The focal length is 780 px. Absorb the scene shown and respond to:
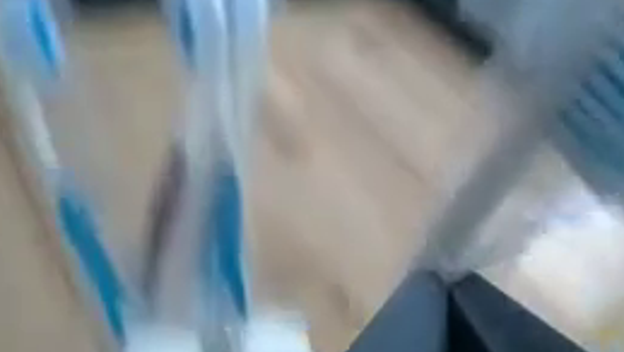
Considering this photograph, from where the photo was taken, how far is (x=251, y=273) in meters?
0.404

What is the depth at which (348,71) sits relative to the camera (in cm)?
57.2

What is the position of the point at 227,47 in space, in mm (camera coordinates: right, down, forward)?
(-27, -42, 260)

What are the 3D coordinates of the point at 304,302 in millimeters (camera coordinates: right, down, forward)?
(-3, 63, 392)

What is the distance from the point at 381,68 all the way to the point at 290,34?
75 mm

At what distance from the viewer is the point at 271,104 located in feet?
1.718

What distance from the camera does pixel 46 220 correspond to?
0.413 m

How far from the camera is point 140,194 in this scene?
0.439 m

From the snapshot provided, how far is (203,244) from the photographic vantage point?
0.846ft

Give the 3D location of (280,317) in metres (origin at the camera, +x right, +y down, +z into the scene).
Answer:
(-0.014, 0.068, 0.383)

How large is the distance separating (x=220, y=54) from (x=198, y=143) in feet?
0.097

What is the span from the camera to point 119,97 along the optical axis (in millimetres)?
506

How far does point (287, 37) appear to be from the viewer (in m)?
0.595

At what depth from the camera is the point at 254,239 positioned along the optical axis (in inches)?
16.65
